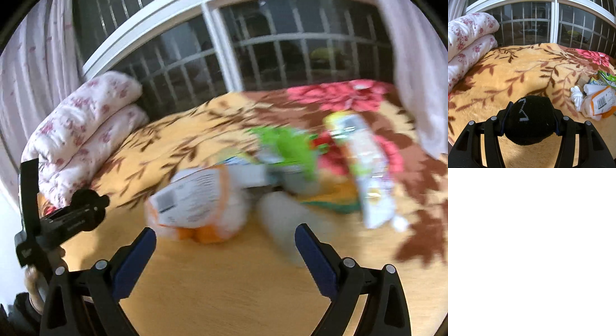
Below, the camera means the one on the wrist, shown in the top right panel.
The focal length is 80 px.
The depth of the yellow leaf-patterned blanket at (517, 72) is 28.7 centimetres.
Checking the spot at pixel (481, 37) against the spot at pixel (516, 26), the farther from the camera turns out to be the spot at pixel (516, 26).
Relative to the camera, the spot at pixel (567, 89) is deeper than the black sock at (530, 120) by 17.8 centimetres.
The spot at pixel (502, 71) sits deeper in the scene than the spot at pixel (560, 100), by 8.2 centimetres.
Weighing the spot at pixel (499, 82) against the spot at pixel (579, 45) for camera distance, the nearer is the spot at pixel (499, 82).
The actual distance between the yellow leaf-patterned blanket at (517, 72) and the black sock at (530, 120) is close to 24.0 centimetres.
